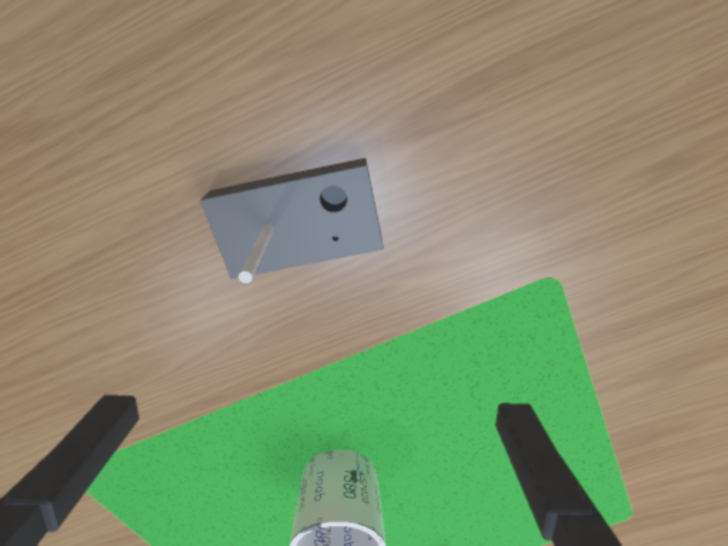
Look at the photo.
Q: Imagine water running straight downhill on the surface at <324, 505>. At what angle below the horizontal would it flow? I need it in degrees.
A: 87
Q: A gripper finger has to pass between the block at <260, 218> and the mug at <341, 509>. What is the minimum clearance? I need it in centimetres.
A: 20.0
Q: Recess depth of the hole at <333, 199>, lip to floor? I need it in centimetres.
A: 1.8
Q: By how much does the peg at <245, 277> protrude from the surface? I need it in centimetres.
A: 6.8
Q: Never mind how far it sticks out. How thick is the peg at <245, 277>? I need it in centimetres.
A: 0.7
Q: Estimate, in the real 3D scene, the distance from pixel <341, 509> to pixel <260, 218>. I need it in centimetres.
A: 24.2
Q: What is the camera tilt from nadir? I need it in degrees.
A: 27
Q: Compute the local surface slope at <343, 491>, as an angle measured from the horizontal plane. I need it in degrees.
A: 87
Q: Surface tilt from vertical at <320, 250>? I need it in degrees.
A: 90
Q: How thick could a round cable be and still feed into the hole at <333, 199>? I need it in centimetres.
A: 1.8
